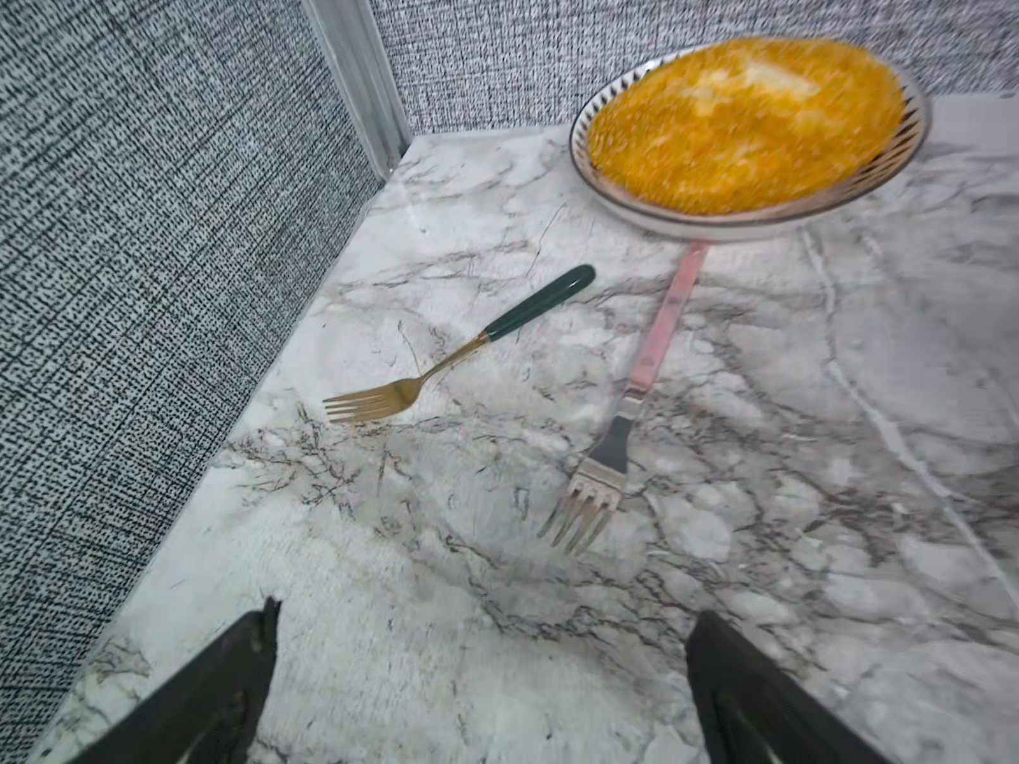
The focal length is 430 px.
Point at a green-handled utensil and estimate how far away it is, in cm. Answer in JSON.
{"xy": [382, 402], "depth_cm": 26.9}
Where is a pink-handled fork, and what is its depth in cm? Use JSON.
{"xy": [598, 481], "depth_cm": 20.5}
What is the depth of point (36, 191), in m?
0.242
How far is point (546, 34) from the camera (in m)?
0.377
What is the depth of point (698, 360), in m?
0.234
